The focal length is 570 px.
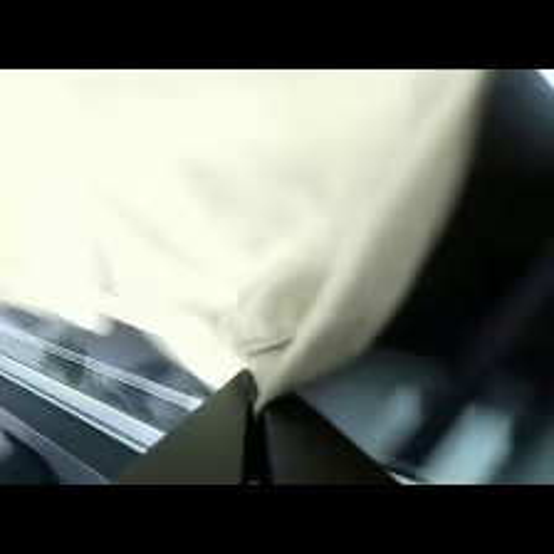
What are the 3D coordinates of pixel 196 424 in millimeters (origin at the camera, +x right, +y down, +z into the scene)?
(-10, 26, 124)

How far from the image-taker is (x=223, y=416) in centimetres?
12.8

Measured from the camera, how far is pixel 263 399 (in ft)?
0.46

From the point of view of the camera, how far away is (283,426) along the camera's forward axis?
0.406 ft

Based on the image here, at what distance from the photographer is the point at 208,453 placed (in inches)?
4.33

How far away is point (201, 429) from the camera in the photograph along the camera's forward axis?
0.12 m

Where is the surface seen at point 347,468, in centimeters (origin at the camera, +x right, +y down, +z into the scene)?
(2.0, 3.0, 10.4)

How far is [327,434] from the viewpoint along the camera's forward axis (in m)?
0.12

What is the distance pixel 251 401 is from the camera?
139 mm

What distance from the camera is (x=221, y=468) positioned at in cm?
10.5

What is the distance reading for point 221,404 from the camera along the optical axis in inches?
5.33
